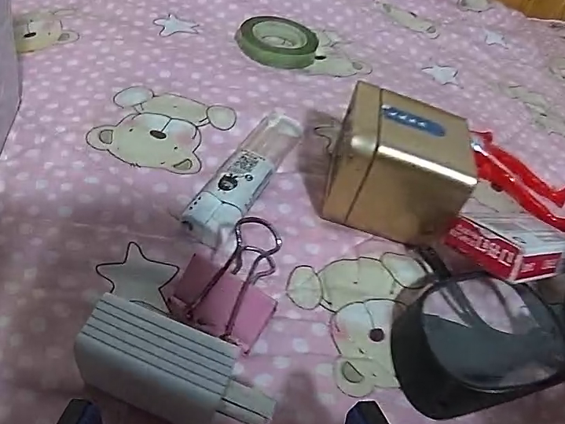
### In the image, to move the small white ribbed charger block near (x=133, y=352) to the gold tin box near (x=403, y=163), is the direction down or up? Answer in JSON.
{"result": "up"}

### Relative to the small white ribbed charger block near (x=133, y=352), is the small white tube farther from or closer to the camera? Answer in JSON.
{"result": "farther"}

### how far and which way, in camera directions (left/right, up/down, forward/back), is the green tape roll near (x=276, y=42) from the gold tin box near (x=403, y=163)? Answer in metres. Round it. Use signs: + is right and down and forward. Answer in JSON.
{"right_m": -0.03, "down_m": -0.10, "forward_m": 0.10}

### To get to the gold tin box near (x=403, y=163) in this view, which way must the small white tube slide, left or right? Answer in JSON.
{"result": "right"}

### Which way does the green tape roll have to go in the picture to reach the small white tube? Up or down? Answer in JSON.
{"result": "down"}

